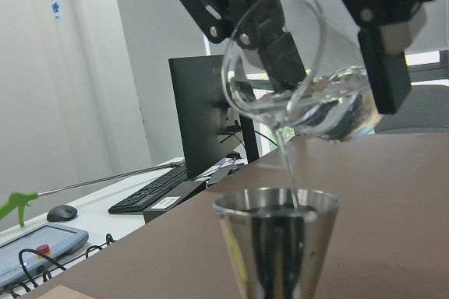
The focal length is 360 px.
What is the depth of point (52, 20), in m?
2.619
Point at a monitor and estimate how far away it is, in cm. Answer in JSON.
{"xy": [208, 122], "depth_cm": 105.8}
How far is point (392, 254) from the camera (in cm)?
53.8
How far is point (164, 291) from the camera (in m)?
0.533
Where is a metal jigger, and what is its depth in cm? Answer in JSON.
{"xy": [276, 241], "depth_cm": 11.5}
